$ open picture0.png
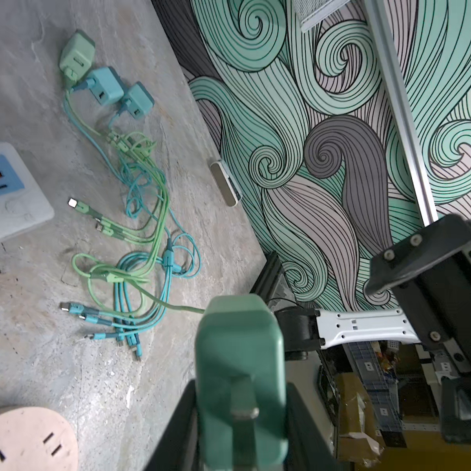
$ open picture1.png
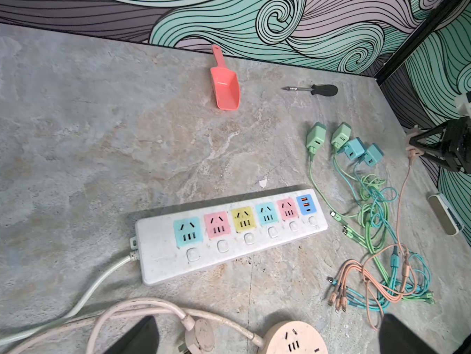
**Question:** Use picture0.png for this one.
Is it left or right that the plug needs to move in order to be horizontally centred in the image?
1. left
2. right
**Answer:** 2.

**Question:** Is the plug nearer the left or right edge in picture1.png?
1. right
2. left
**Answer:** 1.

